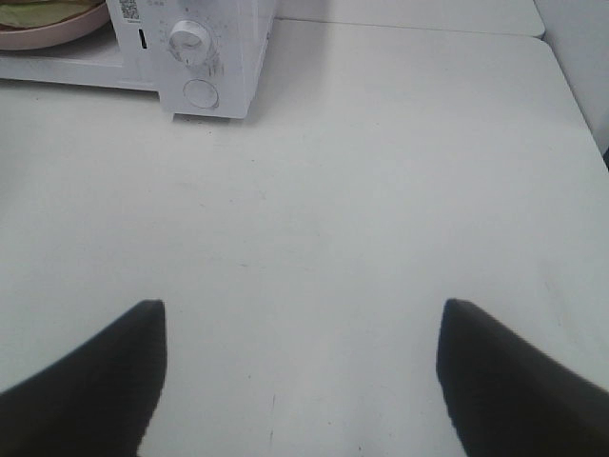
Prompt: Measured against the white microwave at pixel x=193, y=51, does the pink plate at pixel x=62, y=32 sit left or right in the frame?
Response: left

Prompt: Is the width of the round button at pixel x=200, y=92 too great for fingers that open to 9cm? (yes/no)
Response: no

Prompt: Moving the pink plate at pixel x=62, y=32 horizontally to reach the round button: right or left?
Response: right

